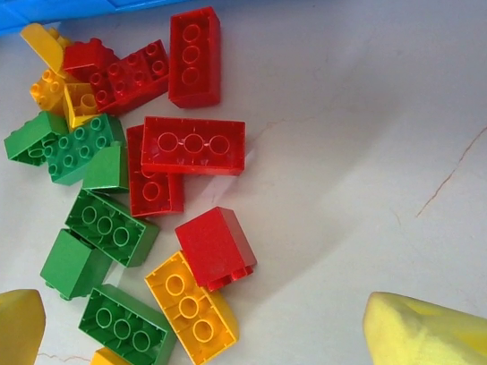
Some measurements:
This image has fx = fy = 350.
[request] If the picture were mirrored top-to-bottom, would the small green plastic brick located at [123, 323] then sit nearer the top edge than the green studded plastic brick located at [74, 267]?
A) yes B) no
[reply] A) yes
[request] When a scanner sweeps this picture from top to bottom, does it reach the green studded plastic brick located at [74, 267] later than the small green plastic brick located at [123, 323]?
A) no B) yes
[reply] A) no
